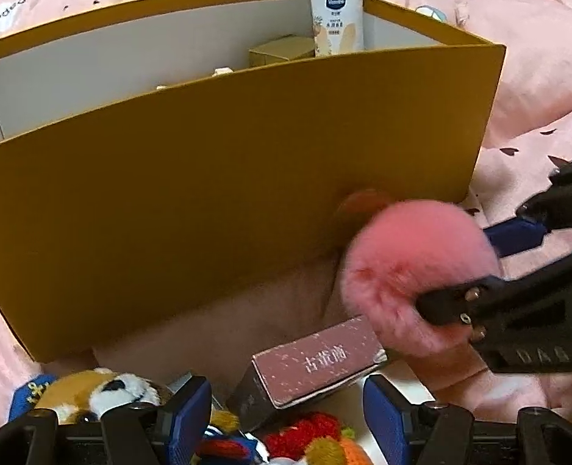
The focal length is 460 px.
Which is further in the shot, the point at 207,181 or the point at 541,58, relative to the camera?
the point at 541,58

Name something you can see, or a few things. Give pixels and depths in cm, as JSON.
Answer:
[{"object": "small gold carton", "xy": [283, 51], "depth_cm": 35.4}, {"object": "small pink carton", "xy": [319, 365], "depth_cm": 17.9}, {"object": "cream tube", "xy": [338, 27], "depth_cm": 33.1}, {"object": "orange box", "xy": [216, 188], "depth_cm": 19.3}]

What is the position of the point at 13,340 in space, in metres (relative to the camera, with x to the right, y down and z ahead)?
(-0.145, 0.054, 0.205)

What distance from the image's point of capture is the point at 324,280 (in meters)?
0.28

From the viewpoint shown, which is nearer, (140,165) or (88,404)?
(88,404)

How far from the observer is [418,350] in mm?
205

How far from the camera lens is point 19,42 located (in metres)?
0.27

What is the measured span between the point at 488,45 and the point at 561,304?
0.16 meters

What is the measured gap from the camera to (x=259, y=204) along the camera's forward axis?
0.694 ft

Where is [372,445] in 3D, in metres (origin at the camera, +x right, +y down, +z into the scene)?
(0.042, 0.102, 0.199)

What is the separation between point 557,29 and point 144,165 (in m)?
0.38

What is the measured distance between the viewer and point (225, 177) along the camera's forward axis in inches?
7.56

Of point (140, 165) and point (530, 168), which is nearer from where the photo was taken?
point (140, 165)

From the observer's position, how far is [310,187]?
0.22 metres

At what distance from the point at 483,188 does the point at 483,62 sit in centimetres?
9.7

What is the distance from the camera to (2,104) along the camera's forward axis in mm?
292

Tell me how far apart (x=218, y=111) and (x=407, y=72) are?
0.320ft

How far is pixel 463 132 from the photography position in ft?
0.84
